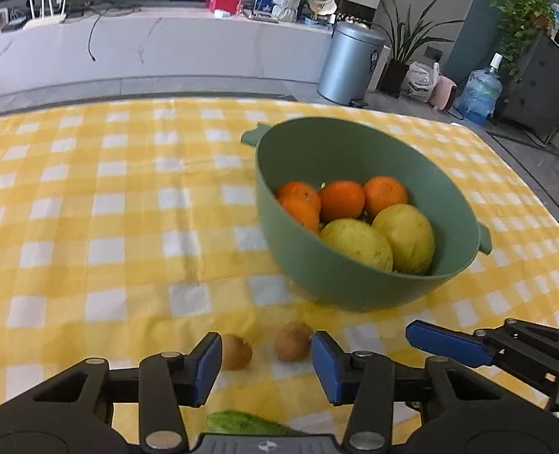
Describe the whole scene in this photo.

A green bowl holding orange and yellowish round produce sits on a table with a yellow and white checked cloth. Small brown round items and part of a green object lie on the cloth near the black gripper fingers. Behind the table are a metal bin, a potted plant and a blue water jug.

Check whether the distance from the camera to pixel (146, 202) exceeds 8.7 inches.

yes

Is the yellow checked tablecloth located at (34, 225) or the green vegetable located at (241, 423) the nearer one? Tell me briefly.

The green vegetable is closer.

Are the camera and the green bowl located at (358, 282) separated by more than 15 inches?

no

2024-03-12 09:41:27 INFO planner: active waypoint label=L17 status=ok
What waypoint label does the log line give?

The label is L17.

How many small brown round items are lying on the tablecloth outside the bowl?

There are two small brown round items on the tablecloth.

